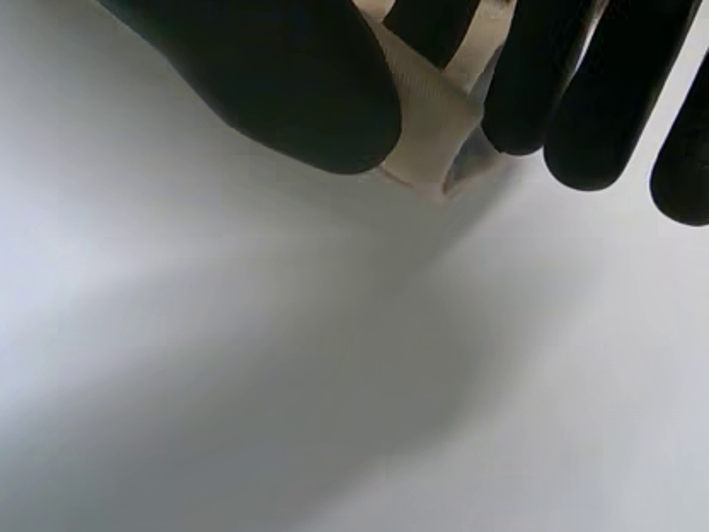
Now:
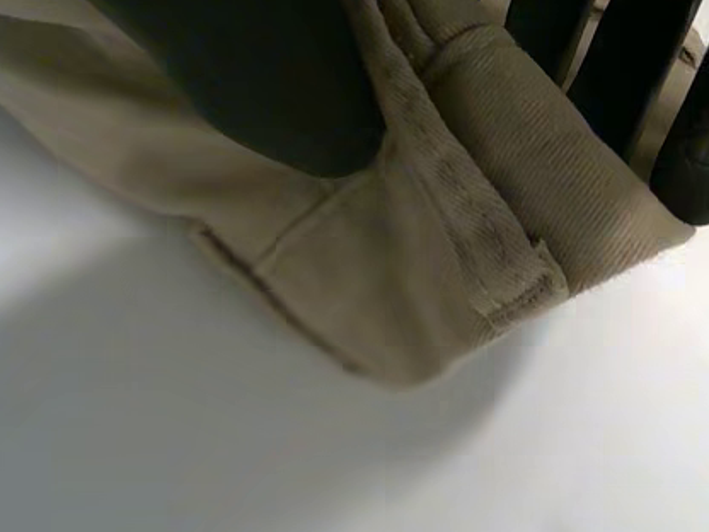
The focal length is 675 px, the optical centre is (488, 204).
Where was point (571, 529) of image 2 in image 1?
out of view
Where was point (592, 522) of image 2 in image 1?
out of view
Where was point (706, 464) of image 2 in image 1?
out of view
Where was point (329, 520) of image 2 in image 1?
out of view
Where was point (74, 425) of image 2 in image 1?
out of view
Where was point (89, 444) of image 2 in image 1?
out of view
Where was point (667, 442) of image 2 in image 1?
out of view
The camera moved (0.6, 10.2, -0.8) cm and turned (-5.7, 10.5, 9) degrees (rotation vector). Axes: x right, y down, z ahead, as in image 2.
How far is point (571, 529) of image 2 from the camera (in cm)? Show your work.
Match in image 1: out of view, so can't triangulate
Depth by eye: about 25.7 cm
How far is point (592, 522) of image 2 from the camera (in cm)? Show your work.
Match in image 1: out of view, so can't triangulate
Depth by eye: about 26.3 cm
